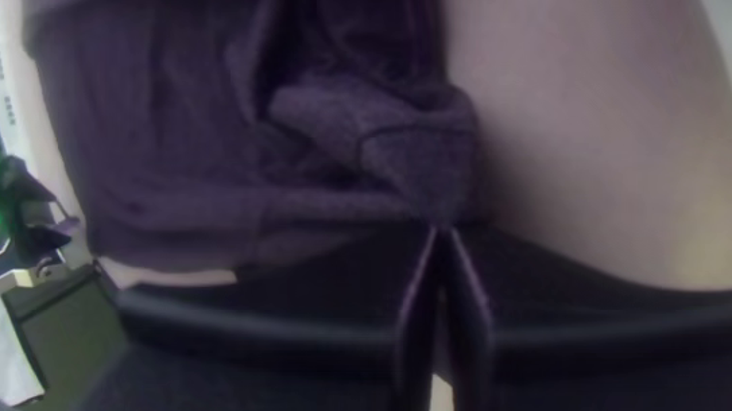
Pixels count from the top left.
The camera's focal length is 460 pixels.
Q: Camera-to-point at column 251, row 113 range in centimeters? Reply in plain English.
A: The point at column 251, row 113 sits 24.0 centimeters from the camera.
Q: Give me the direct distance from the point at column 494, row 96 to the point at column 302, row 357. Use centimeters. Reply in plain English.
A: The actual distance between the point at column 494, row 96 and the point at column 302, row 357 is close to 15.3 centimeters.
Q: At what distance from the camera does the point at column 494, row 96 appear in centimeters? Reply in plain English.
A: From the look of it, the point at column 494, row 96 is 17.3 centimeters from the camera.
Q: What's the camera depth reading for the point at column 302, row 357 in centimeters? Reply in plain English.
A: Measured from the camera, the point at column 302, row 357 is 4.3 centimeters away.
Q: How far back from the lens is the point at column 595, row 101 in centimeters? Reply in plain English.
A: The range from the camera to the point at column 595, row 101 is 15.1 centimeters.
Q: Estimate the distance that separates the point at column 595, row 101 and the point at column 185, row 232. Use centimeters. Reply in plain English.
A: The estimated distance from the point at column 185, row 232 to the point at column 595, row 101 is 32.3 centimeters.
Q: Camera-to-point at column 112, row 189 range in centimeters? Reply in plain English.
A: The depth of the point at column 112, row 189 is 45.7 centimeters.
Q: How far is the point at column 112, row 189 away from the point at column 251, row 113 in centimeters? Reply in plain English.
A: Measured in 3D, the distance from the point at column 112, row 189 to the point at column 251, row 113 is 31.1 centimeters.
